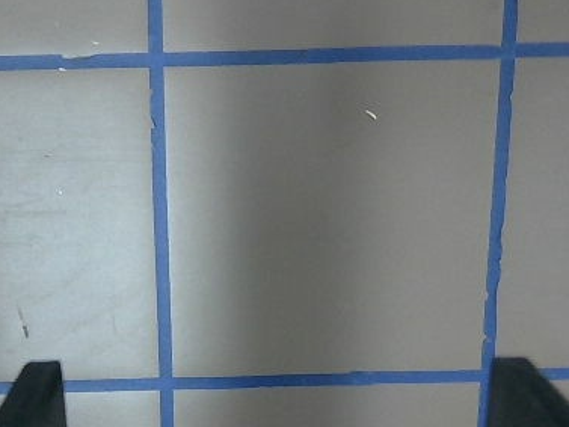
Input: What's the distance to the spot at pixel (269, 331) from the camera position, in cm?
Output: 52 centimetres
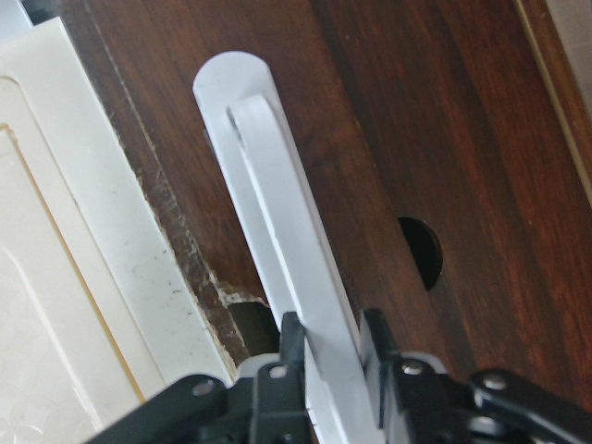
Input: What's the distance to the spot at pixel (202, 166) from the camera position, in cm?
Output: 19 centimetres
